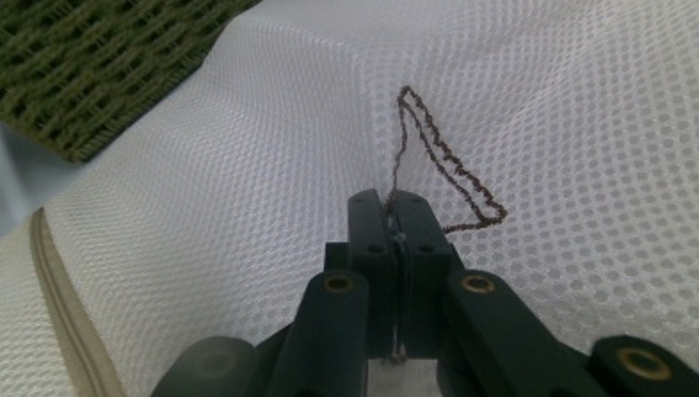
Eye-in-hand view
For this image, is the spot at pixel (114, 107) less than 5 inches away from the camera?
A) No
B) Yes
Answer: A
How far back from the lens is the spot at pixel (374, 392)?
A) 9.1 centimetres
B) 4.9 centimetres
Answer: A
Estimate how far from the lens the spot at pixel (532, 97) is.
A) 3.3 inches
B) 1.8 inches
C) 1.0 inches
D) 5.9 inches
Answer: D
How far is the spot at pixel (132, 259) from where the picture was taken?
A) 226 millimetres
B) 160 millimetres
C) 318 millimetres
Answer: B
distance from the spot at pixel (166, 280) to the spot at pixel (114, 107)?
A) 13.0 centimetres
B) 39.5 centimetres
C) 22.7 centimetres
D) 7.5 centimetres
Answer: A
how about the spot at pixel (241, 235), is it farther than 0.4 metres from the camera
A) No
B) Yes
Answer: A
